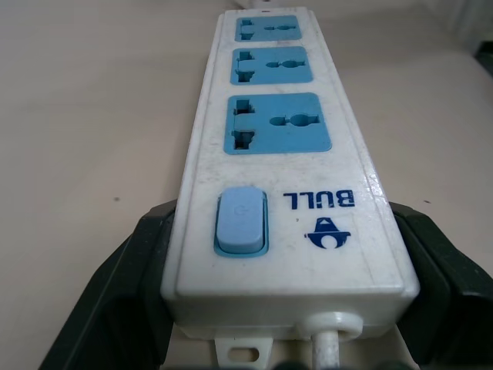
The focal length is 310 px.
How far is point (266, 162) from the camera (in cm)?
8.8
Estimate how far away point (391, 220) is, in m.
0.07
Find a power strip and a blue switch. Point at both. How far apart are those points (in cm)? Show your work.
Power strip: pixel (286, 250), depth ≈ 6.9 cm
Blue switch: pixel (242, 235), depth ≈ 6.8 cm
Difference in the image plane ≈ 1.1 cm
Depth difference = 6.9 − 6.8 = 0.1 cm
Total distance = √(difference in the image plane² + depth difference²) = √(1.1² + 0.1²) = 1.1 cm
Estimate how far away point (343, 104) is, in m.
0.11
